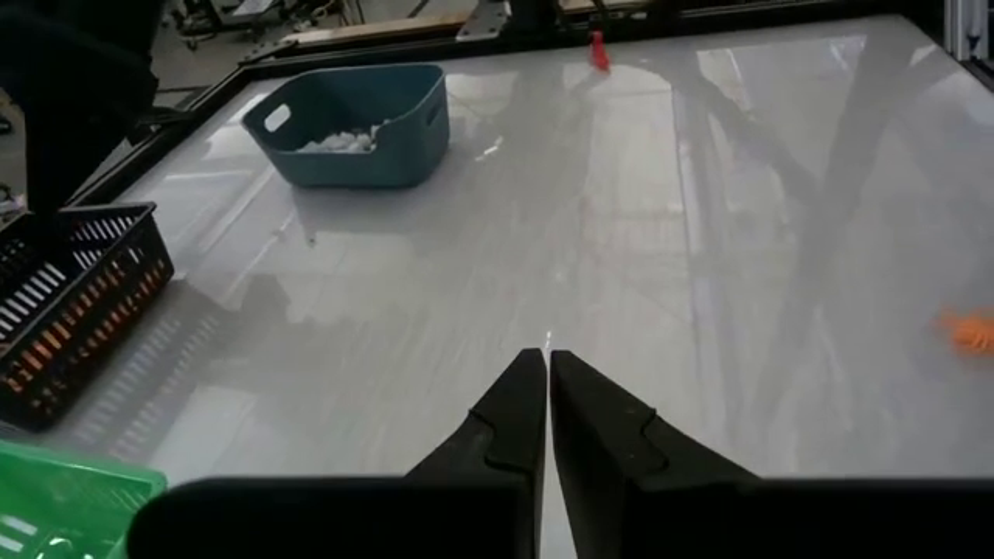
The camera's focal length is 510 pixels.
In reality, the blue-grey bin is 0.152 m wide.
